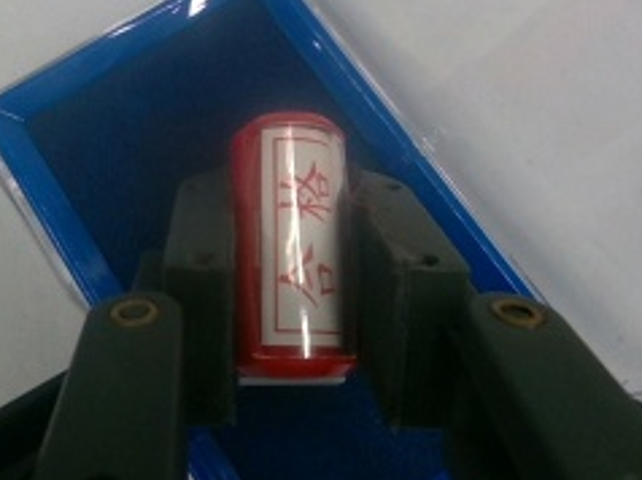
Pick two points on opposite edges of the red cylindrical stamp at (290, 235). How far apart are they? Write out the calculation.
Physical span: about 4.0 cm
Endpoints: (286, 114), (295, 378)
Span in the image = sqrt((295 - 286)^2 + (378 - 114)^2) = 264 px
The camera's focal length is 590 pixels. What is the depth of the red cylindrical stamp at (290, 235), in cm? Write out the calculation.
Depth = focal length * physical span / span in the image = 590 * 4.0 / 264 = 8.9 cm
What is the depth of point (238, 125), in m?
0.139
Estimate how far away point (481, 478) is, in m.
0.066
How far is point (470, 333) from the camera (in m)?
0.068
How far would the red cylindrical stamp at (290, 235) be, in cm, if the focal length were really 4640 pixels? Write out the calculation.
Depth = focal length * physical span / span in the image = 4640 * 4.0 / 264 = 70.3 cm
